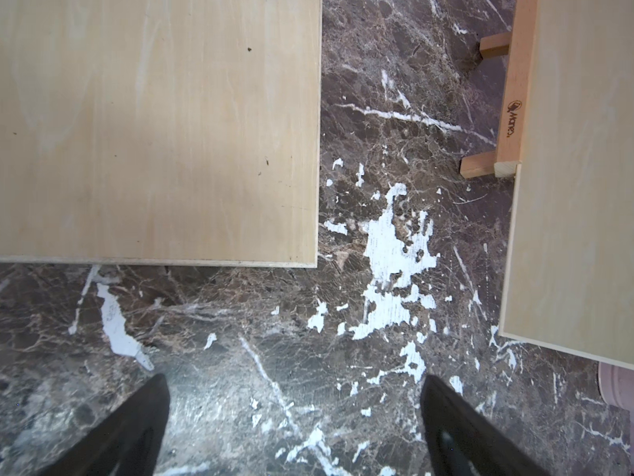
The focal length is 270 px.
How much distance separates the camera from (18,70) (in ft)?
0.39

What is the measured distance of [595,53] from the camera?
0.27 metres

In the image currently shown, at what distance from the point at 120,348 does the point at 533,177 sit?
354 mm

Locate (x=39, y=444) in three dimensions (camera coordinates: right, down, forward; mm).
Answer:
(-139, 97, 121)

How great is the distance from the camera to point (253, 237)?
177mm

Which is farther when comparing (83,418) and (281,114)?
(281,114)

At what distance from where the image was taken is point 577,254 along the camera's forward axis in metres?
0.24

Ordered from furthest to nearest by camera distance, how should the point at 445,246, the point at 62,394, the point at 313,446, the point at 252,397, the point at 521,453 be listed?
the point at 445,246
the point at 313,446
the point at 252,397
the point at 62,394
the point at 521,453

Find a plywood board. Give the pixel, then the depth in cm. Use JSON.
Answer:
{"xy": [119, 132], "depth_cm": 13.9}

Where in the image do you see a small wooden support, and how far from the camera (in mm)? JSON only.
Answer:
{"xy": [512, 94], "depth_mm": 283}

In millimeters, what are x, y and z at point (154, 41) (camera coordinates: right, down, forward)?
(-97, -109, 150)

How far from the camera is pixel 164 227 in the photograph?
14.9 cm

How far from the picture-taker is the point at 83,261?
0.13 metres

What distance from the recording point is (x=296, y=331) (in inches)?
7.79

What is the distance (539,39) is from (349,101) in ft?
0.73

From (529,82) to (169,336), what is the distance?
0.38 metres

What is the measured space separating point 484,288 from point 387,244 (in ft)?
0.51

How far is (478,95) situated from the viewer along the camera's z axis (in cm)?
34.3

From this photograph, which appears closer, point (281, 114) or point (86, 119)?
point (86, 119)
